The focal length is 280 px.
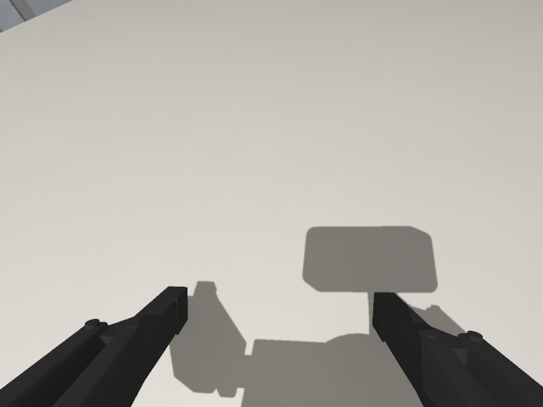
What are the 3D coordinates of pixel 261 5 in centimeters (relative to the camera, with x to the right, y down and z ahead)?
(-1.3, -26.7, 37.9)

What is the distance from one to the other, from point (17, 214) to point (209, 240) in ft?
0.505

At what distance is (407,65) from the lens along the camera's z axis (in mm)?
278

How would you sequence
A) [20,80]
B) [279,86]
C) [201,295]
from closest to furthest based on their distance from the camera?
[201,295] → [279,86] → [20,80]

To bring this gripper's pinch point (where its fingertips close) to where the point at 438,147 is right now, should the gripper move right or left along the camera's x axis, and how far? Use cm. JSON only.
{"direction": "right", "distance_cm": 12.5}

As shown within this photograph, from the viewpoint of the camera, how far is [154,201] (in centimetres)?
20.9

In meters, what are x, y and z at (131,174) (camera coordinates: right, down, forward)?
(-0.113, -0.024, 0.226)

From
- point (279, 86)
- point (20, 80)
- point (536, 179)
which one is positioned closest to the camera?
point (536, 179)

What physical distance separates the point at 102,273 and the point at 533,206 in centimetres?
28.2

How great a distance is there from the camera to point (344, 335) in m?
0.150

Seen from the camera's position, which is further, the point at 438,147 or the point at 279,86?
the point at 279,86

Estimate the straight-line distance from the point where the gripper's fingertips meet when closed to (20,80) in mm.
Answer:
391

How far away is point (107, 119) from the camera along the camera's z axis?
0.881 feet

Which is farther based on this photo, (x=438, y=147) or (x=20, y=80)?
(x=20, y=80)

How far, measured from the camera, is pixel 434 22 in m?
0.320

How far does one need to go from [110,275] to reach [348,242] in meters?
0.153

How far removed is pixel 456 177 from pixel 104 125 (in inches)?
11.78

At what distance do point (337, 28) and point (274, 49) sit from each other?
82mm

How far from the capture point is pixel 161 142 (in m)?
0.245

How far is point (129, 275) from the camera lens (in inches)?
7.02

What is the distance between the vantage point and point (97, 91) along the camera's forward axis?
0.295m

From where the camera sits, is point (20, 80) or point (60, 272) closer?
point (60, 272)

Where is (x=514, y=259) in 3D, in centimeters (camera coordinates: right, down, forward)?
(14.2, 3.3, 16.5)

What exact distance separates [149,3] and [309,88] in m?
0.315

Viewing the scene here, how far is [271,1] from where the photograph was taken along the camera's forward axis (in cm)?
38.4

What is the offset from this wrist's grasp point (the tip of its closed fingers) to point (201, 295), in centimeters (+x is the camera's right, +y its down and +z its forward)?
(-4.6, 0.3, 2.6)
